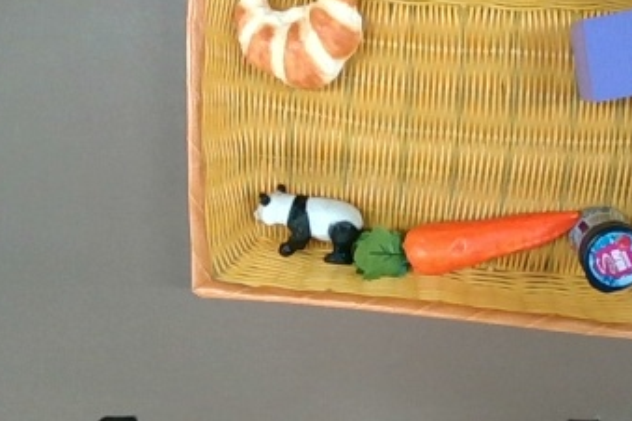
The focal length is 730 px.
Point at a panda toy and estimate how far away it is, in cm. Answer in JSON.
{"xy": [330, 220], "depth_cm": 58.9}
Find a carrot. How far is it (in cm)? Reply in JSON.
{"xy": [452, 246], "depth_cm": 57.9}
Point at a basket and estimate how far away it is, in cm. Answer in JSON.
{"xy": [455, 118], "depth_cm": 59.8}
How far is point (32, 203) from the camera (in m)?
0.646
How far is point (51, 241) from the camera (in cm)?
64.9
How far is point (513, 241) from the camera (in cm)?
57.9
